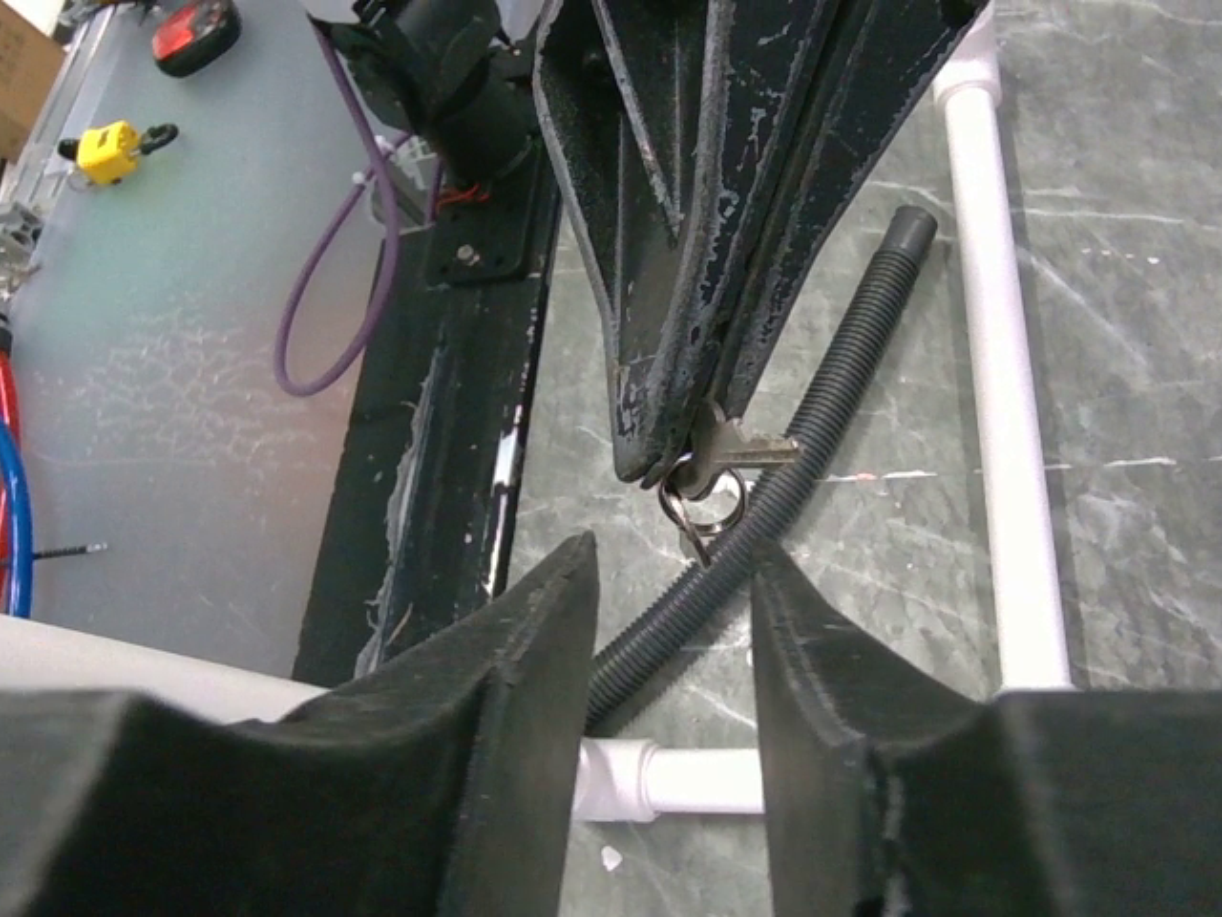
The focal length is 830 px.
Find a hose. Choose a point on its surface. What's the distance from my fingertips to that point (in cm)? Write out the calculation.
Where the fingertips would meet: pixel (670, 559), depth ≈ 14.9 cm
Hose: pixel (638, 650), depth ≈ 37.1 cm
Forward = object depth - fingertip depth = 37.1 - 14.9 = 22.2 cm
Right of the fingertips ≈ -2.3 cm
Down from the fingertips ≈ 6.9 cm
Total distance = sqrt(forward^2 + right^2 + down^2) = sqrt(22.2^2 + (-2.3)^2 + 6.9^2) = 23.4 cm
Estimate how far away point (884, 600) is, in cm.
36.7
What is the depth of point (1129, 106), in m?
0.422
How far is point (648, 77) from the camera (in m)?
0.126
